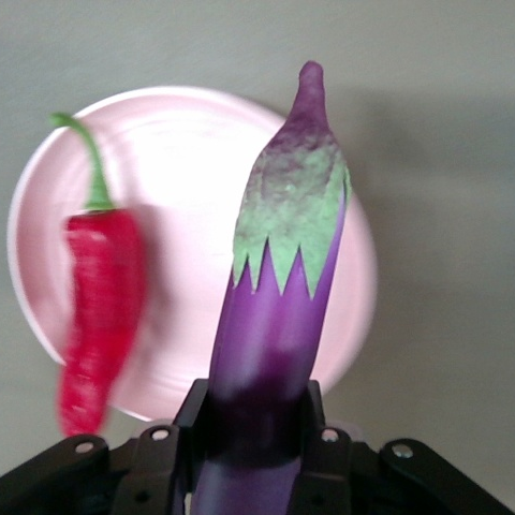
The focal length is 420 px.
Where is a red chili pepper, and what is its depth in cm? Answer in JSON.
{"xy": [102, 235], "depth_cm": 21.1}
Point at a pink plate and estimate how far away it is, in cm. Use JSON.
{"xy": [181, 147], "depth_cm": 21.9}
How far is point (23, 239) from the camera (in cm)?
23.1
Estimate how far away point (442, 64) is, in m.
0.202
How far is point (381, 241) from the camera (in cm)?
23.3
